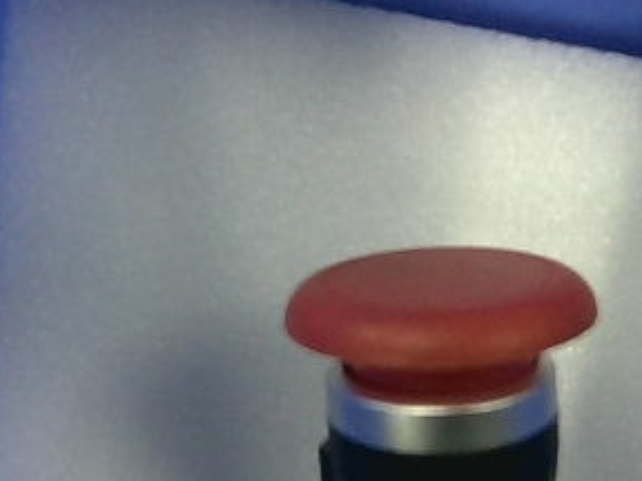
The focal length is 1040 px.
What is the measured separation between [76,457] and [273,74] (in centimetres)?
7.5

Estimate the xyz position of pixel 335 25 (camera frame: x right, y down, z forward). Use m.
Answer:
(0.002, -0.035, 0.167)

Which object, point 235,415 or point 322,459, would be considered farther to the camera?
point 235,415

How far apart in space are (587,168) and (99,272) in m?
0.08

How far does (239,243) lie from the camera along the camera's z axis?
0.576 ft

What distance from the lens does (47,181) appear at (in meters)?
0.17

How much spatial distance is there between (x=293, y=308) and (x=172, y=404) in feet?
0.17

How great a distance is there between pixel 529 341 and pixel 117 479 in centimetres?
8.8

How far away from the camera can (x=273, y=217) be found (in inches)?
6.86

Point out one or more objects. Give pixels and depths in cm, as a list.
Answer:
- red-capped black button (442, 310): 13.0 cm

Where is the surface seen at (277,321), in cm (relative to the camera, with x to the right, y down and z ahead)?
(-0.7, 1.4, 17.9)

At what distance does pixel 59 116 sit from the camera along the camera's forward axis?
0.556ft

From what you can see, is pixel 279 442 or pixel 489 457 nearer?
pixel 489 457

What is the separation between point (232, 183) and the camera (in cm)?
17.3

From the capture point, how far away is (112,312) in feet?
0.59

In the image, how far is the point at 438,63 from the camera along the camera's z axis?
6.59 inches

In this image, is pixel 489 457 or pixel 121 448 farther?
pixel 121 448

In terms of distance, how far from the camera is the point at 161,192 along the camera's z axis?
17.4cm
